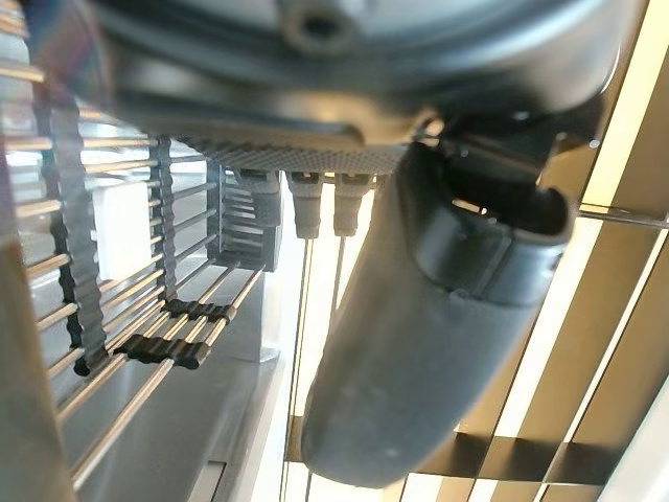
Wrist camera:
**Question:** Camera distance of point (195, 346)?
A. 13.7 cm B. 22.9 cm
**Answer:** B.

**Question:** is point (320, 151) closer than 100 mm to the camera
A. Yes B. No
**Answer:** A.

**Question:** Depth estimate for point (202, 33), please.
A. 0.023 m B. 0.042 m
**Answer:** B.

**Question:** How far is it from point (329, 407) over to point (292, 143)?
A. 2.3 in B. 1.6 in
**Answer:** A.

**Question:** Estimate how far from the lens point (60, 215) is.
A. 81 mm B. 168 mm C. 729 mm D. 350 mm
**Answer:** B.

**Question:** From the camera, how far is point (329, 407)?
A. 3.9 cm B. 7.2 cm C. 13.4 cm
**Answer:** B.

